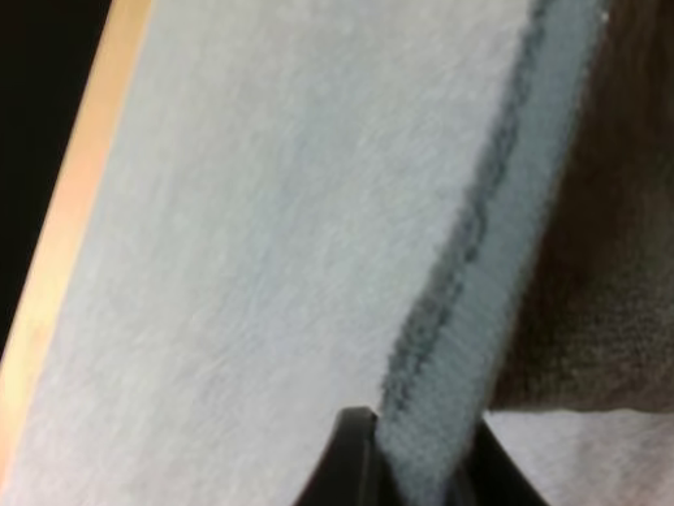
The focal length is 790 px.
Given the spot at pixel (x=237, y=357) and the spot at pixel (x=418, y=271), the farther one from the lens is the spot at pixel (x=237, y=357).
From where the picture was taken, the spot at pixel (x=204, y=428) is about 543 mm away.
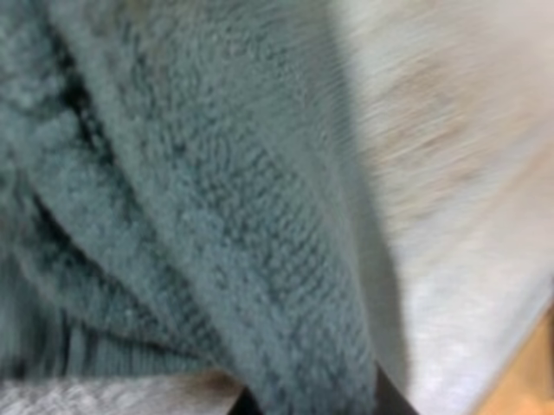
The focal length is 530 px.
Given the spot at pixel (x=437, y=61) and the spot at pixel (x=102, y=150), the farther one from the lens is the spot at pixel (x=437, y=61).
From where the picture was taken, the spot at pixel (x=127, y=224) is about 113 mm away.
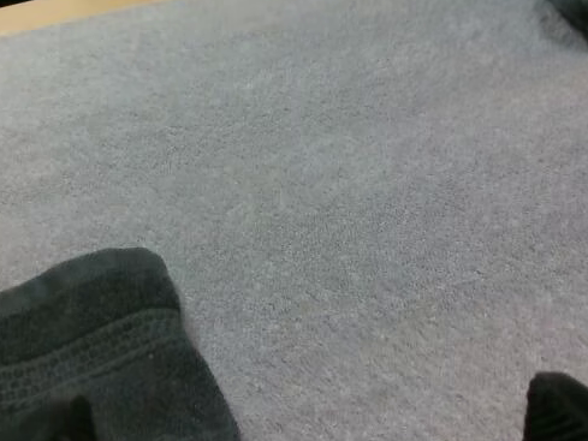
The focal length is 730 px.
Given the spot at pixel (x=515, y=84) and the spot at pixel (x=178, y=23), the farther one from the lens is the spot at pixel (x=178, y=23).
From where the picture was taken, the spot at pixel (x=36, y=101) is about 561 mm away.
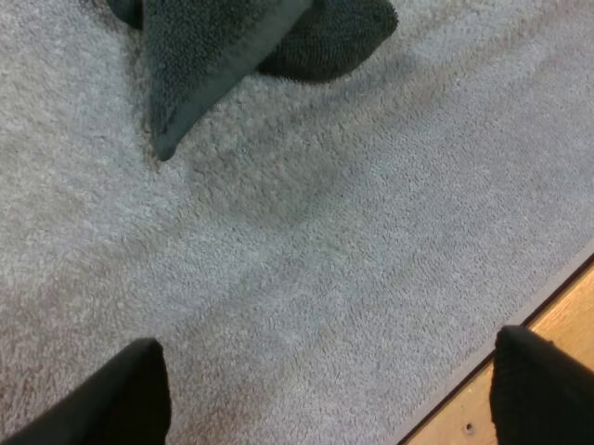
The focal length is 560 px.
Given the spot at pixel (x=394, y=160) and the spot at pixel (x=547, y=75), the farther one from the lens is the spot at pixel (x=547, y=75).
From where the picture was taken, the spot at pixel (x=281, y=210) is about 272 mm away.
